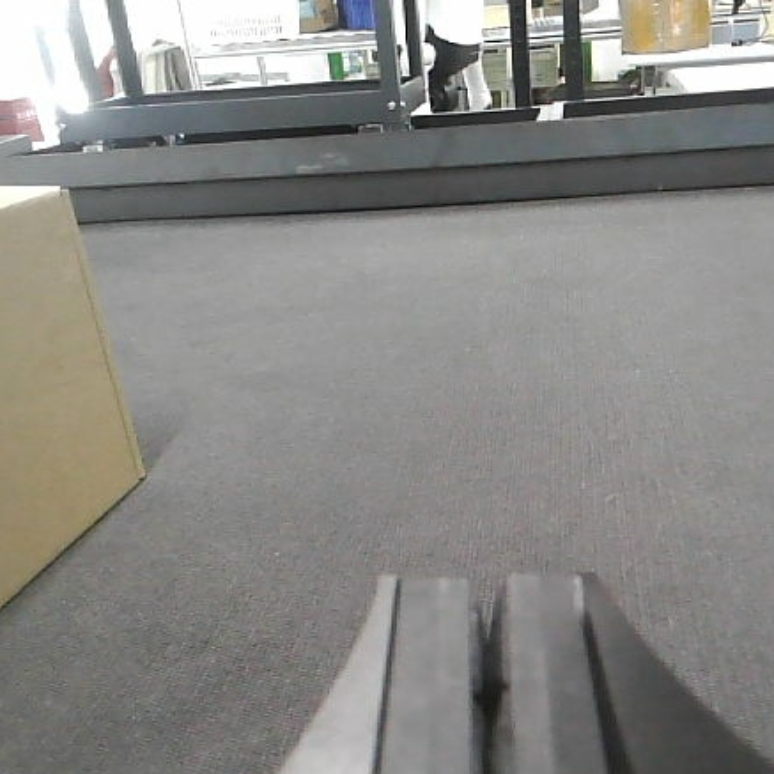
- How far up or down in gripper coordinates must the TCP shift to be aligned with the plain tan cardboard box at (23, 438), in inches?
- down: 3.4 in
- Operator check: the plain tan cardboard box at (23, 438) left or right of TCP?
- left
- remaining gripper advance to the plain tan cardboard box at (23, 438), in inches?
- 10.1 in
